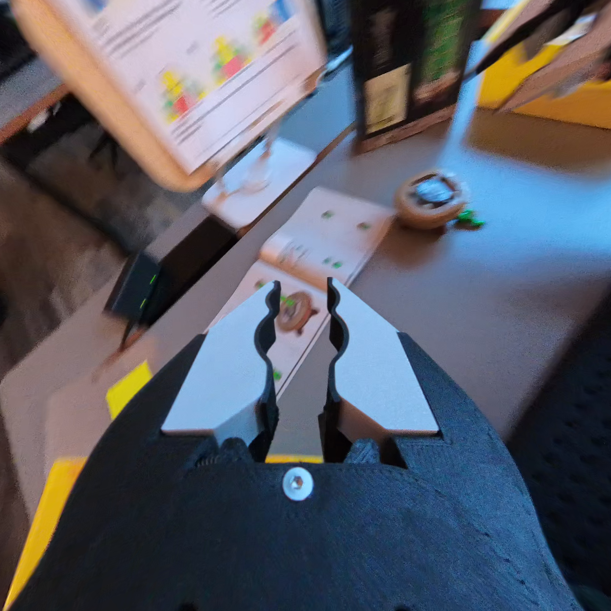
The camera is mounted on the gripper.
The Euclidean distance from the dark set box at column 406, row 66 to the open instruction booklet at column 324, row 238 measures 29.6 cm.
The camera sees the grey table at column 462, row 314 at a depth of 34.8 cm.
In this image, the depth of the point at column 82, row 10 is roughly 27.1 cm.
